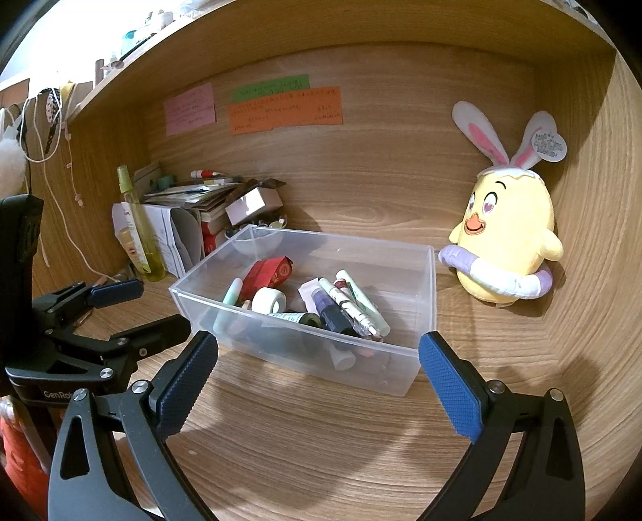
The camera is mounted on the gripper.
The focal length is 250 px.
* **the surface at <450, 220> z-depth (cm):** 36.2
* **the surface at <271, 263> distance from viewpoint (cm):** 33.4
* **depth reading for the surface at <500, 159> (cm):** 24.2
